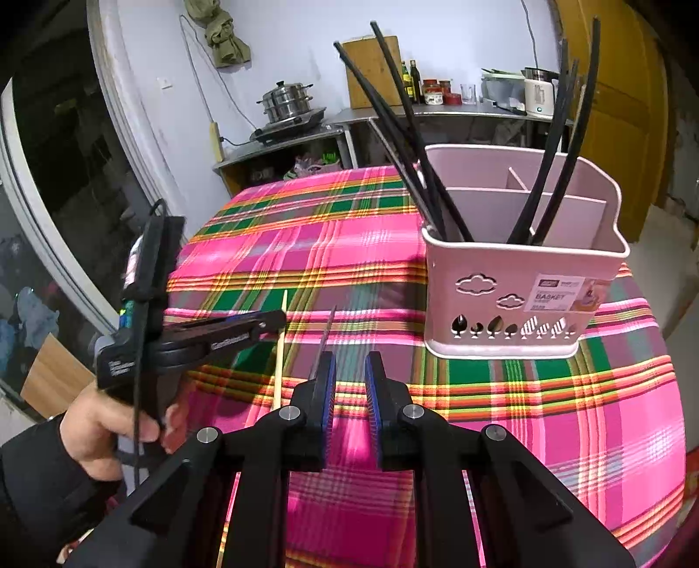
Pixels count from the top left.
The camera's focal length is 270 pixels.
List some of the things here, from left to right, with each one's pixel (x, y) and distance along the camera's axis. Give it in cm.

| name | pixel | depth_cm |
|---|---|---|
| black chopstick | [384, 112] | 12.8 |
| drinking glass | [468, 91] | 102.0 |
| pink plastic basket | [488, 297] | 15.6 |

